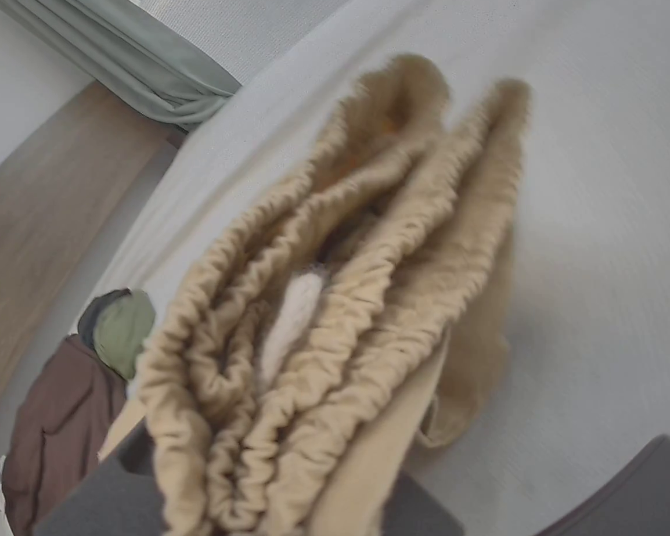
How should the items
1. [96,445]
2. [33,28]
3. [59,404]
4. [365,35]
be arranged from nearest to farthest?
1. [96,445]
2. [59,404]
3. [365,35]
4. [33,28]

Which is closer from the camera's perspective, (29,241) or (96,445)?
(96,445)

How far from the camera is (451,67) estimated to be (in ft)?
0.704

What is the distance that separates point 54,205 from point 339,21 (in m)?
0.959

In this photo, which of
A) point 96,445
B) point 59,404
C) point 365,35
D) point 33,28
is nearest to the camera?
point 96,445

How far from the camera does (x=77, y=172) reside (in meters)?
0.690

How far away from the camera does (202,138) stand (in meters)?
0.801

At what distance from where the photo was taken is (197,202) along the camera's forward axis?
461 millimetres

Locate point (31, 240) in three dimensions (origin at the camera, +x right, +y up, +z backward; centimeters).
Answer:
(-82.9, 3.4, -56.1)

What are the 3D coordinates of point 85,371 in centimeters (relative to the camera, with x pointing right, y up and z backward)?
(-30.4, -15.2, -29.6)

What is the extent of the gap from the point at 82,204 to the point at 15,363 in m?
0.517

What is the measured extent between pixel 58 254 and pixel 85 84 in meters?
0.722

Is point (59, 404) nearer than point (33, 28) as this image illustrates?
Yes

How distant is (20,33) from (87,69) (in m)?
0.414

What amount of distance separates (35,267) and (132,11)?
914 mm

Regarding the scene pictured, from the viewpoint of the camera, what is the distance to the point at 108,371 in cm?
29.9

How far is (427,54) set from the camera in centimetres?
25.3

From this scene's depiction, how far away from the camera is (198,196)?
1.568 ft

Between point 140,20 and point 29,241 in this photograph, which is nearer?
point 29,241

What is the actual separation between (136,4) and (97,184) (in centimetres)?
71.2

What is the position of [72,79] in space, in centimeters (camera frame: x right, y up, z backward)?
(-98.3, 70.7, -70.5)

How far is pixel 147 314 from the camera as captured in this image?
329mm

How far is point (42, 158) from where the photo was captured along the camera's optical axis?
596 mm
